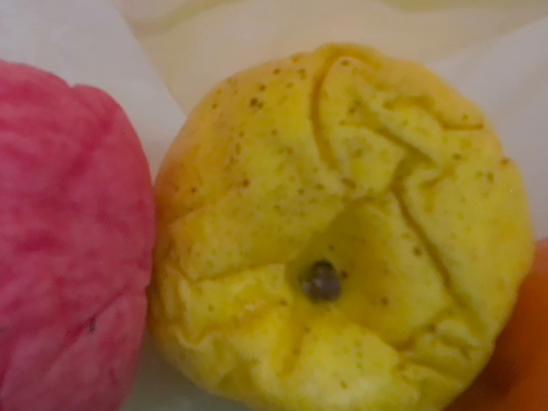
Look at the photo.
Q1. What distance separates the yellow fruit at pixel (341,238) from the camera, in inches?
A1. Around 3.4 in.

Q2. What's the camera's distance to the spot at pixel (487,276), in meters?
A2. Around 0.088 m.

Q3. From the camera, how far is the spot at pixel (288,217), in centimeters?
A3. Around 8.4 cm.

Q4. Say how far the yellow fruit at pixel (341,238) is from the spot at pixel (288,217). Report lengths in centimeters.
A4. Around 1.0 cm.

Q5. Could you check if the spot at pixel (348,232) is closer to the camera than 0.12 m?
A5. Yes.

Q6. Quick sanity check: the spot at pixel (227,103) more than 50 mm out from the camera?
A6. Yes.

